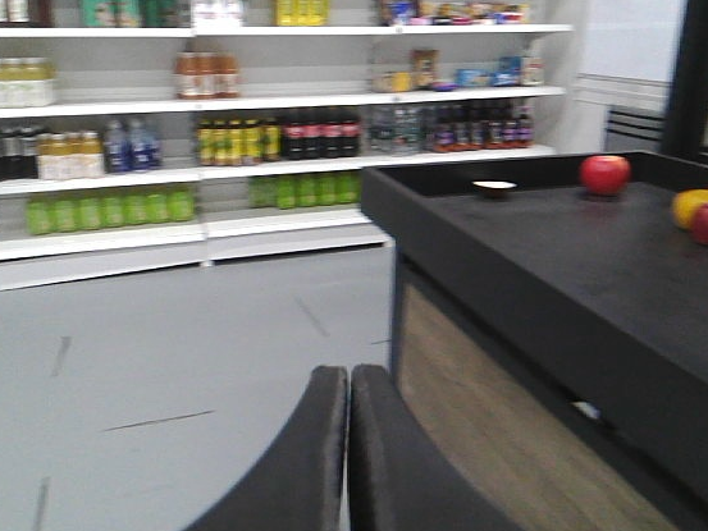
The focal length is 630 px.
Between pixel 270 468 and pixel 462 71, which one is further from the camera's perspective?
pixel 462 71

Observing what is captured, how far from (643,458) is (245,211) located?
2.602 meters

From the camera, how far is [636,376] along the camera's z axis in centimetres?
62.2

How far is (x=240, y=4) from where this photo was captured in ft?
8.773

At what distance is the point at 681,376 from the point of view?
0.565 metres

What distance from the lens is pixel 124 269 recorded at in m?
2.749

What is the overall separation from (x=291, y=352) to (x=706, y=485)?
164.9 centimetres

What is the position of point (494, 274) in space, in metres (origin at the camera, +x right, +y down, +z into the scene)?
(0.186, 0.012, 0.847)

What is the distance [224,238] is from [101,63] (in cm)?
93.9

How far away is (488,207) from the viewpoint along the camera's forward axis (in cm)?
128.3

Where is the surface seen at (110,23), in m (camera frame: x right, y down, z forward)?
(-0.961, -0.957, 2.501)

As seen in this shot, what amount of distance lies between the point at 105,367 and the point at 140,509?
0.702 m

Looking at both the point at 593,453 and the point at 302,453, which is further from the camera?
the point at 593,453

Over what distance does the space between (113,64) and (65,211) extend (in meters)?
0.687

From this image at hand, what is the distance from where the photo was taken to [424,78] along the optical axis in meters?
3.153

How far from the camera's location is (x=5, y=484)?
1.516 metres

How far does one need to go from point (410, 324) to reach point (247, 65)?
81.61 inches

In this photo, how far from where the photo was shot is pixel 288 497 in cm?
7.4

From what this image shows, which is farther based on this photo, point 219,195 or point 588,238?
point 219,195

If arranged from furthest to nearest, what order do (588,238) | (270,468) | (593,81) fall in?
(593,81) → (588,238) → (270,468)

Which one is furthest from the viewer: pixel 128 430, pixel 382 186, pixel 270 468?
pixel 128 430

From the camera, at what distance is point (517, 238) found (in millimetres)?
1097

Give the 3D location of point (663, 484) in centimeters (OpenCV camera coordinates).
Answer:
(33.4, 23.7, 70.1)
